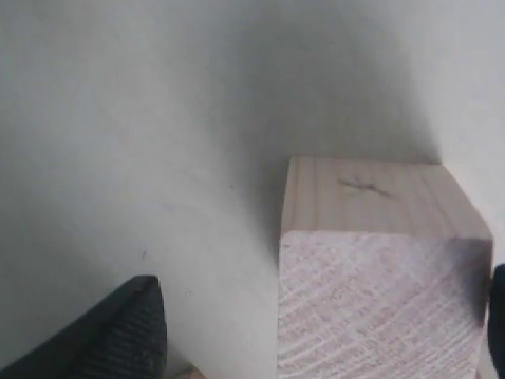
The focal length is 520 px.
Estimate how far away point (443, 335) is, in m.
0.125
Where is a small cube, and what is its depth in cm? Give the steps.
Pixel: (382, 289)
Edges: (278, 276), (488, 292)
Size in pixels = sqrt((488 - 278)^2 + (292 - 276)^2) = 211 px
Real size ≈ 4.9 cm
Distance from the camera = focal length * real size / size in pixels = 520 * 4.9 / 211 = 12.1 cm
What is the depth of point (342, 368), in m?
0.128
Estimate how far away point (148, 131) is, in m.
0.162
